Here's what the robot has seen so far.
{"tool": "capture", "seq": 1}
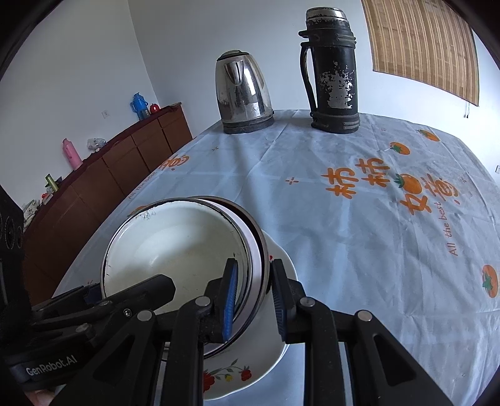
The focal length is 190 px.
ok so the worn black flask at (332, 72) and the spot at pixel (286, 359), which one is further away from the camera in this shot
The worn black flask at (332, 72).
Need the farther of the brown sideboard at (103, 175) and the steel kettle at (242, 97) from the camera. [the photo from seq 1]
The brown sideboard.
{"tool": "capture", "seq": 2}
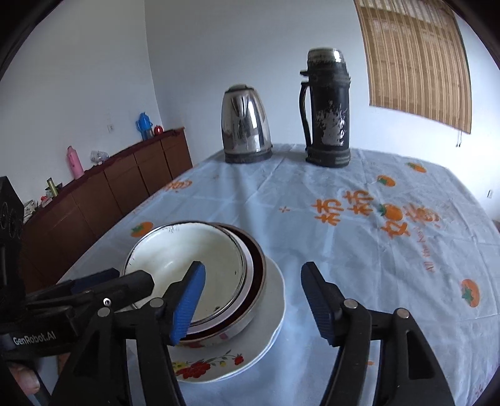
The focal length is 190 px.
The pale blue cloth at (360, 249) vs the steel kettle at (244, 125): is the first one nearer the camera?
Yes.
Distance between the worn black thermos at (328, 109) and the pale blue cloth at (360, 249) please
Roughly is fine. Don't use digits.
Three hundred forty-eight millimetres.
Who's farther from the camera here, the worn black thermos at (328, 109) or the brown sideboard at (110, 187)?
The brown sideboard.
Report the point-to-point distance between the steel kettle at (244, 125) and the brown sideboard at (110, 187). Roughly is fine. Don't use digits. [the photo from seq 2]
One thousand six hundred seventy millimetres.
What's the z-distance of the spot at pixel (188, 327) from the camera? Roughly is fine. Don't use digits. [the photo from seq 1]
Sixty-one millimetres.
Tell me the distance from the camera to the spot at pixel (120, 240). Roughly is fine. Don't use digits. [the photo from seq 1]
One hundred twenty-five millimetres.
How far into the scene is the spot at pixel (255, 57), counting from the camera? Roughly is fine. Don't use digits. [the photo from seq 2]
One thousand three hundred sixty-four millimetres.
